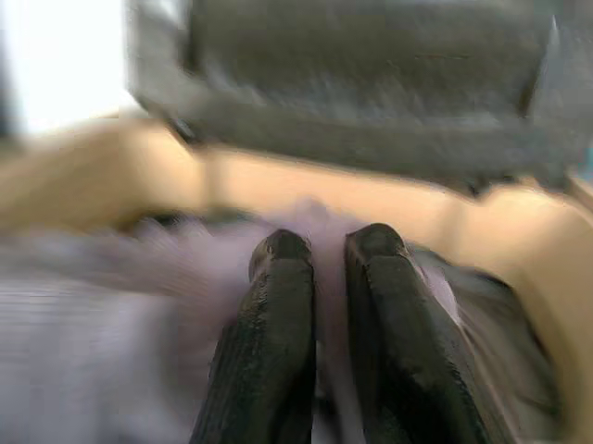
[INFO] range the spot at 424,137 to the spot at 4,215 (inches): 12.2
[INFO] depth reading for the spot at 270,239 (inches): 3.7
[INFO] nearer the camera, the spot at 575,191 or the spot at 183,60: spot at 575,191
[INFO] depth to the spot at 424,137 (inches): 12.4
